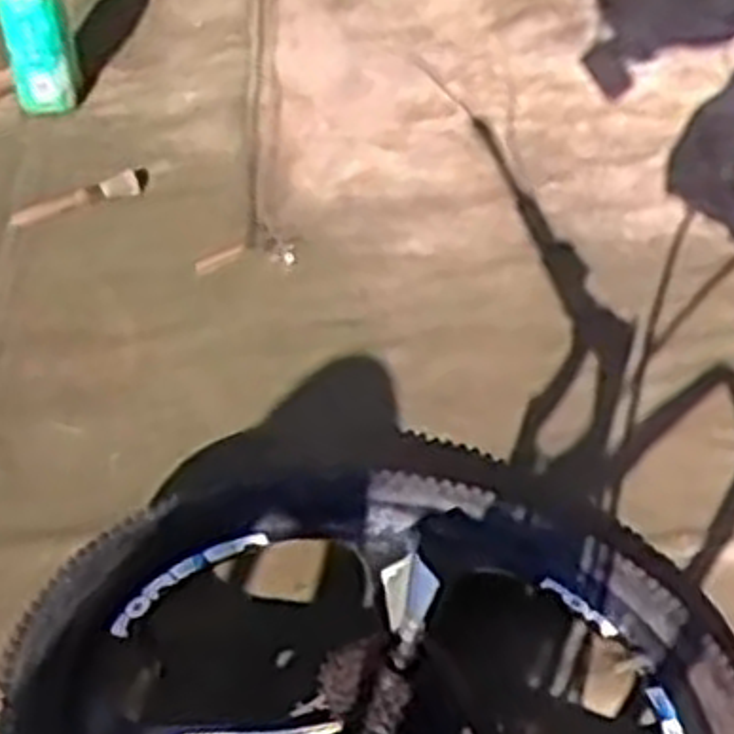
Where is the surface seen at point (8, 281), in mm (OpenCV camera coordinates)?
(-376, -88, 1421)

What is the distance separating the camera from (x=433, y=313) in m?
1.413

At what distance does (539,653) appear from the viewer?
98.8cm

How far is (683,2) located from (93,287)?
0.996 metres

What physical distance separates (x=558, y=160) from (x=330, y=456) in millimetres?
620

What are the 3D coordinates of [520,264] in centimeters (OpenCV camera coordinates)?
(17.0, -11.2, 146.8)

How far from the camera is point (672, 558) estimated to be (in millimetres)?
1125

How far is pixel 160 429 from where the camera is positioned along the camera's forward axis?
50.57 inches

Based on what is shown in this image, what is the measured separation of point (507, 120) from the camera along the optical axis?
172.1 centimetres

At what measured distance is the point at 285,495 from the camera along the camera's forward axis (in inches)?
43.63

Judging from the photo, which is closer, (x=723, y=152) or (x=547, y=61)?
(x=723, y=152)

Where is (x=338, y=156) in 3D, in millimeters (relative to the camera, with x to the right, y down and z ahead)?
(-34, -258, 1660)

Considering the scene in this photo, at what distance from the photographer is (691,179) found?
1.564 m

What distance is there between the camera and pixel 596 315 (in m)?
1.392

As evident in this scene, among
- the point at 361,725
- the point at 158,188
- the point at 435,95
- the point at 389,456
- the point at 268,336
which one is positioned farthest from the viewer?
the point at 435,95

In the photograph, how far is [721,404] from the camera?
127.9 centimetres

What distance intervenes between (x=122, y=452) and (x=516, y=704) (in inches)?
18.65

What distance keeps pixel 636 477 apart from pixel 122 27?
42.72 inches

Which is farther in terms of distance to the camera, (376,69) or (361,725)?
(376,69)

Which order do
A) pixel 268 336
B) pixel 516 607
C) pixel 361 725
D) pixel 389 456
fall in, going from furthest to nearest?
pixel 268 336 → pixel 389 456 → pixel 516 607 → pixel 361 725

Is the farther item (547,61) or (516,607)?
(547,61)

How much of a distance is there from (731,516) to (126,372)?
0.605 meters

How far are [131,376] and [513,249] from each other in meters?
0.452
